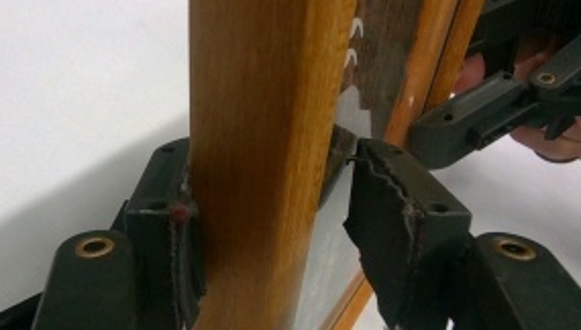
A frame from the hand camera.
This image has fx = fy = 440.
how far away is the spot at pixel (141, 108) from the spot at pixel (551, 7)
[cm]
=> about 20.3 centimeters
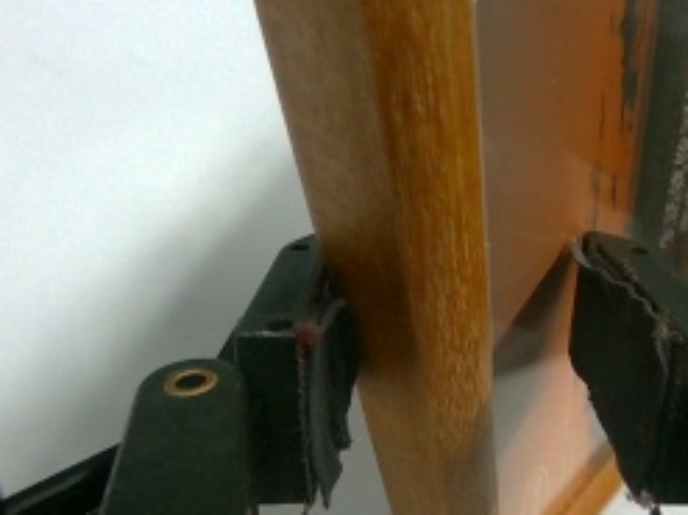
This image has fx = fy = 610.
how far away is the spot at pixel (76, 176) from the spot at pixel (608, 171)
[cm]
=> about 19.5 centimeters
